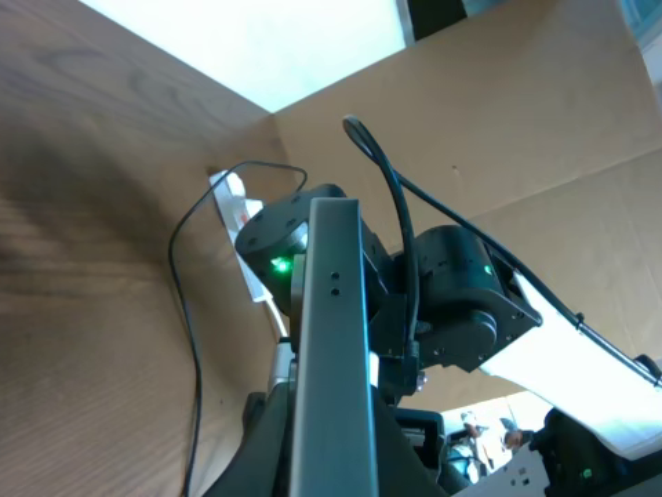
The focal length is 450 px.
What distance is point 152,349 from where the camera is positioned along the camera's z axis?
449 millimetres

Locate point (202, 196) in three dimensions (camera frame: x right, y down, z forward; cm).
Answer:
(-18.5, -7.4, 64.7)

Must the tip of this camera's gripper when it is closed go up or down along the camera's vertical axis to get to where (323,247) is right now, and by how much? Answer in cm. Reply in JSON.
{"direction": "up", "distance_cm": 3.4}

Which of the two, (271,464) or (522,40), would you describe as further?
(522,40)

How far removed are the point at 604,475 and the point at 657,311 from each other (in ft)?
2.30

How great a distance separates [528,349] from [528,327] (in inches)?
0.83

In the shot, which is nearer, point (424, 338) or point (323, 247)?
point (323, 247)

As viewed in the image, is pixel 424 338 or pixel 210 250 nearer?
pixel 424 338

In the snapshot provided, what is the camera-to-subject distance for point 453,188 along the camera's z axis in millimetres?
992

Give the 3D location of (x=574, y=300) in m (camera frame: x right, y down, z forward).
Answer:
(0.517, 0.110, 0.937)

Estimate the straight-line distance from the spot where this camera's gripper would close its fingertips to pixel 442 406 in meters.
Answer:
1.03

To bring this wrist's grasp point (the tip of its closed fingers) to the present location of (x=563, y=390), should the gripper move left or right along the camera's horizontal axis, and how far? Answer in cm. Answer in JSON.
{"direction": "right", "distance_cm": 15.7}

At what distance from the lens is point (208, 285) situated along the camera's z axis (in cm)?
58.6

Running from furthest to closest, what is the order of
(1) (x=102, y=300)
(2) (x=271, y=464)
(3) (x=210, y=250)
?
(3) (x=210, y=250) → (1) (x=102, y=300) → (2) (x=271, y=464)

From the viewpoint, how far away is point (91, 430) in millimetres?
356

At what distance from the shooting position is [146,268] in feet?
1.59

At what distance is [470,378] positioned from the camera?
101.7 centimetres

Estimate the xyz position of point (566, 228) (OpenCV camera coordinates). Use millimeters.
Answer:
(496, -42, 933)

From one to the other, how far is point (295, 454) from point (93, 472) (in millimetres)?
361

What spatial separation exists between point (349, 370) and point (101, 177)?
468mm

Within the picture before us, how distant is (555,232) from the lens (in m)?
0.94

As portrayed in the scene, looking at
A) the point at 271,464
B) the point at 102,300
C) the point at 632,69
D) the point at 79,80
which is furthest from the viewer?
the point at 632,69

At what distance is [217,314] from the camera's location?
58.0 centimetres

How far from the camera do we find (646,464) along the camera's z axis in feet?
1.10

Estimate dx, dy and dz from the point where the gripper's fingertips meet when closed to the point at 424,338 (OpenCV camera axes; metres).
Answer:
(0.052, 0.017, 0.156)

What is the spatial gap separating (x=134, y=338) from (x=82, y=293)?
6.8cm

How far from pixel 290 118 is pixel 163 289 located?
0.70m
